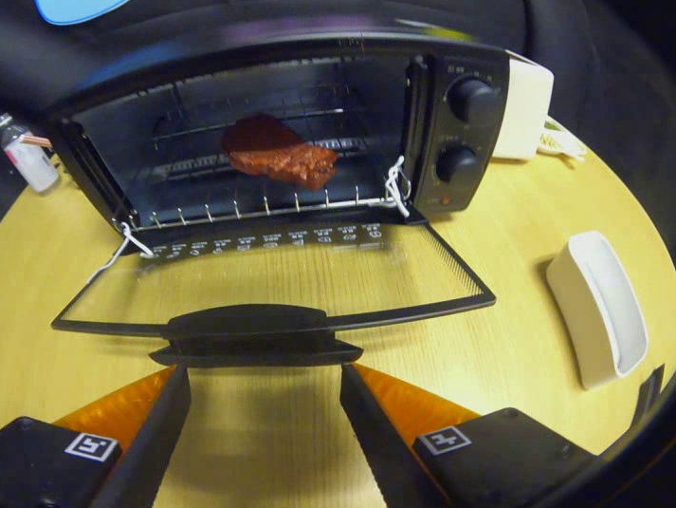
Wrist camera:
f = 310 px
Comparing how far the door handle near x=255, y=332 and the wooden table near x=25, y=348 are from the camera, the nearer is the door handle.
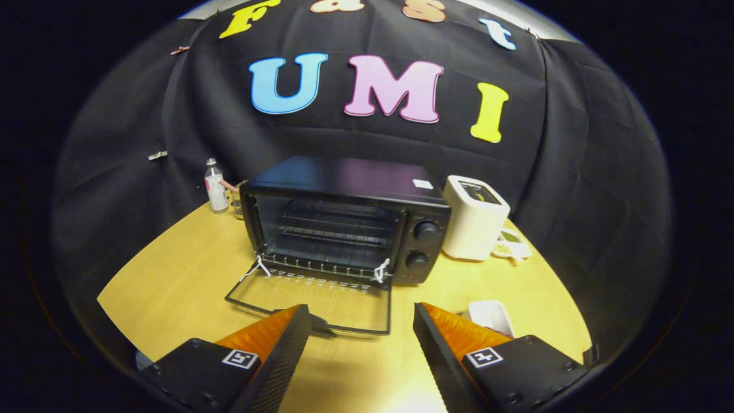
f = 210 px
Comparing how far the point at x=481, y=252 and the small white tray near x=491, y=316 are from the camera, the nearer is the small white tray near x=491, y=316.
